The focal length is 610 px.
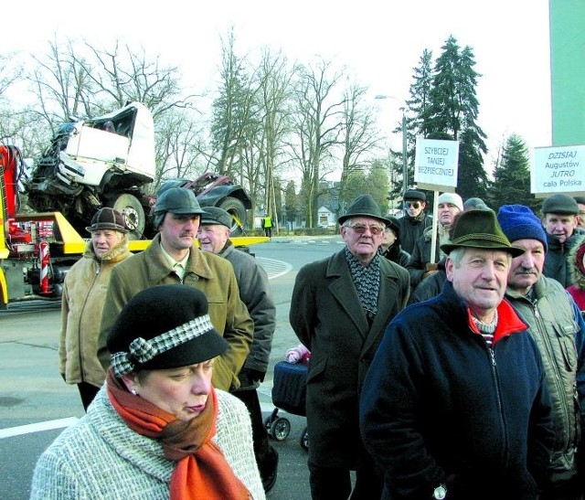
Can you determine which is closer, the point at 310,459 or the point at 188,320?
the point at 188,320

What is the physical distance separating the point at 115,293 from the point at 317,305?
43.7 inches

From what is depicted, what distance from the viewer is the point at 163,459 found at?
5.69ft

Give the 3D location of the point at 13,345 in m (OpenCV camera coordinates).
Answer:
(-4.37, 1.49, 9.52)

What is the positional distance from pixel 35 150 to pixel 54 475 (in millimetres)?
42310

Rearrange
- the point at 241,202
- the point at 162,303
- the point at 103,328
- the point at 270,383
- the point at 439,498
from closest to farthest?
the point at 162,303, the point at 439,498, the point at 103,328, the point at 270,383, the point at 241,202

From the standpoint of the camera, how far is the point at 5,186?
11555 millimetres

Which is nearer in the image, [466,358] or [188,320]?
[188,320]

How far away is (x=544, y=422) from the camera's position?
251 cm

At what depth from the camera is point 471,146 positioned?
44.8m

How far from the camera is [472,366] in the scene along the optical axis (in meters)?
2.31

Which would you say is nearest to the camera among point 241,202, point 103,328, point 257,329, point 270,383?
point 103,328

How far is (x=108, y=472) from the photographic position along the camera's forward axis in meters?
1.64

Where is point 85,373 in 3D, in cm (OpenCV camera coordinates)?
(-135, 81, 397)

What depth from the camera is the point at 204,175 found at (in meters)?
18.4

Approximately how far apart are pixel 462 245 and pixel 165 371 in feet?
4.41

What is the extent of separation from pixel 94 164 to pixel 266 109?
4208 cm

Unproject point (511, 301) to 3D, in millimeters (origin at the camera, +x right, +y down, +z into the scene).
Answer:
(1029, 241, 2859)

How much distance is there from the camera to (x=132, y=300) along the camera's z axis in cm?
180

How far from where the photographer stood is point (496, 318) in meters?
2.50

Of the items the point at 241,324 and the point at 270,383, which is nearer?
the point at 241,324

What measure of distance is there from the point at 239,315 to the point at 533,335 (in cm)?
162

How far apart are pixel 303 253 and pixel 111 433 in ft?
97.5
